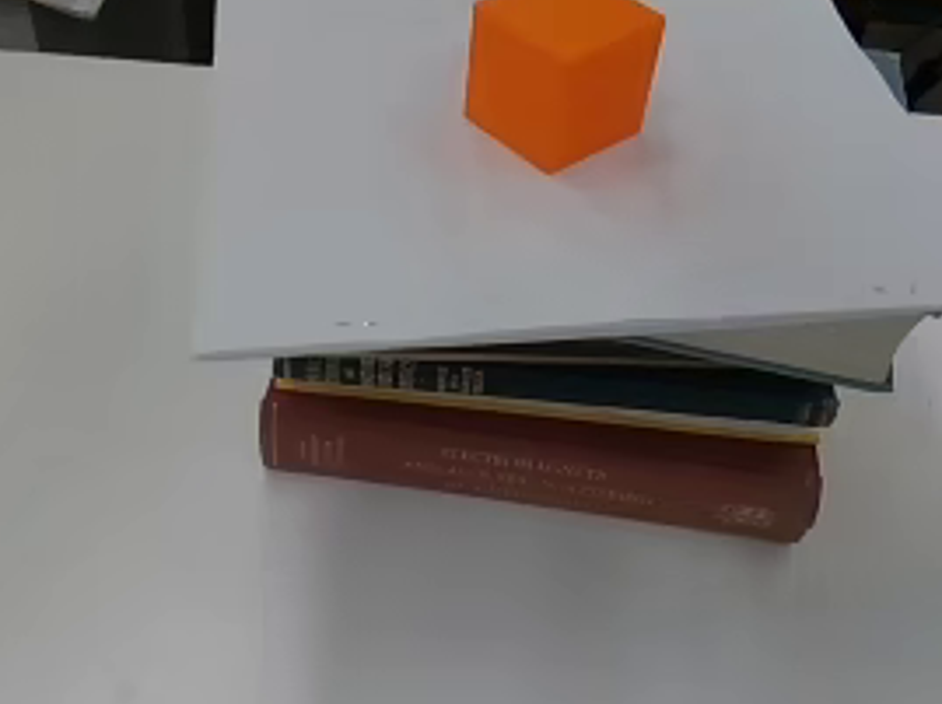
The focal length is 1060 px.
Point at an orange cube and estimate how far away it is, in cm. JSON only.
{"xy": [562, 68], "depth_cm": 36.8}
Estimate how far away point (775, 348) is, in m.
0.372
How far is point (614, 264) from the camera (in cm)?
36.0
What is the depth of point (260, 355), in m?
0.334
